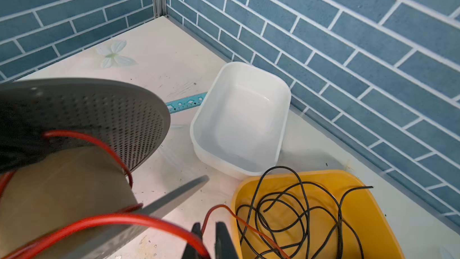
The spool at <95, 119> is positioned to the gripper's left.
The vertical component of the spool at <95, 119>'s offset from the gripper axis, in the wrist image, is 4 centimetres up.
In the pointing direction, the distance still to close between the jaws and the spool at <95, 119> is 4 centimetres.
